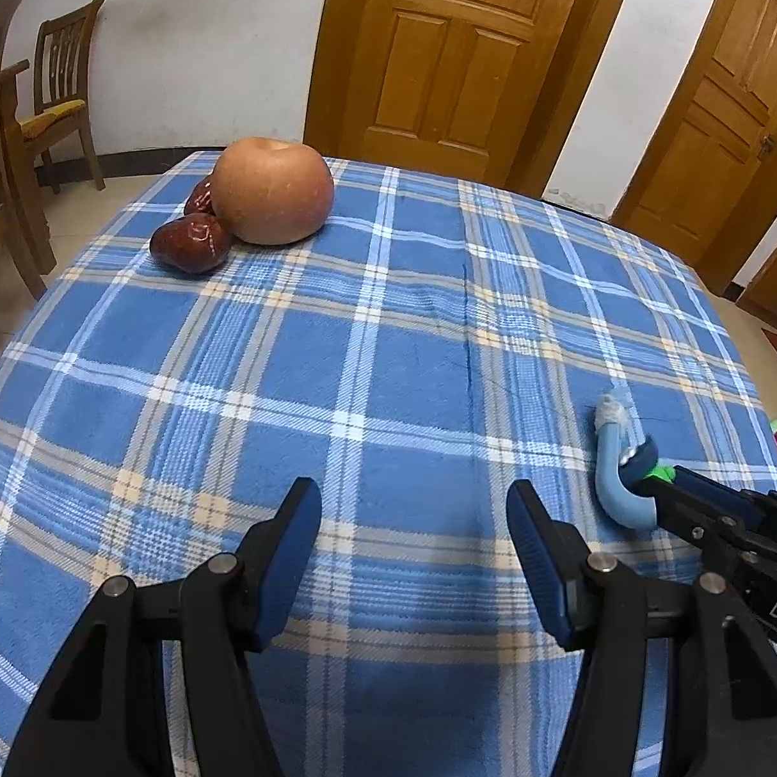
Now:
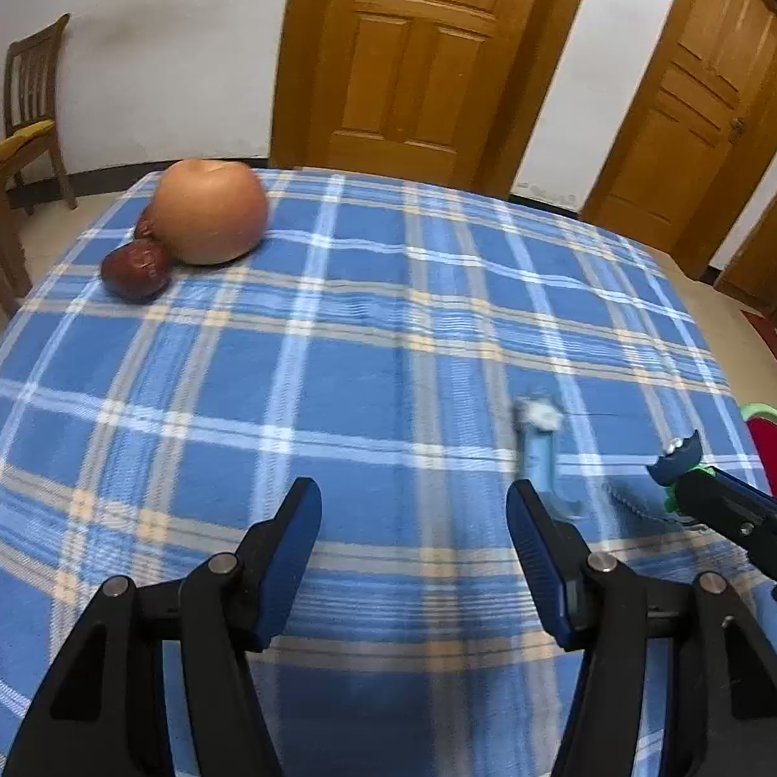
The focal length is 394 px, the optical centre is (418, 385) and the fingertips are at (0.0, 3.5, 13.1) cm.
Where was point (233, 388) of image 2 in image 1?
[300, 371]
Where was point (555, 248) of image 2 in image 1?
[603, 256]
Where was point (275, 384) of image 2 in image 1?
[345, 369]
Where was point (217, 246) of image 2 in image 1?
[281, 227]
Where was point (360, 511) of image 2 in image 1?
[433, 501]
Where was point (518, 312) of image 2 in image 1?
[574, 315]
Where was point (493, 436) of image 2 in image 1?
[558, 434]
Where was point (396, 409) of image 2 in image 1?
[468, 402]
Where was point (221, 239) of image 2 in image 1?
[286, 219]
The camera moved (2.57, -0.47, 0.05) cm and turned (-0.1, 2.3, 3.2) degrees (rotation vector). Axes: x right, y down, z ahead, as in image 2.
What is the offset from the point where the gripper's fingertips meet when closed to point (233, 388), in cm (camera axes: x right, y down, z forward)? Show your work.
Same point in image 1: (300, 371)
Lens distortion: too large to triangulate
Estimated depth: about 16.6 cm
Right of the camera: about -8.4 cm
Down from the camera: about 0.2 cm
From the fingertips = (right, down, depth) - fingertips = (-8.4, 0.2, 16.6) - (0.0, 3.5, 13.1) = (-8.4, -3.3, 3.5) cm
Would closing now pinch that exact spot? no
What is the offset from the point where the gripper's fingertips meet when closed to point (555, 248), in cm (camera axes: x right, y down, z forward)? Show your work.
Same point in image 1: (603, 256)
Lens distortion: too large to triangulate
Estimated depth: about 31.1 cm
Right of the camera: about 11.8 cm
Down from the camera: about -11.8 cm
From the fingertips = (right, down, depth) - fingertips = (11.8, -11.8, 31.1) - (0.0, 3.5, 13.1) = (11.8, -15.3, 18.0) cm
Would closing now pinch that exact spot? no
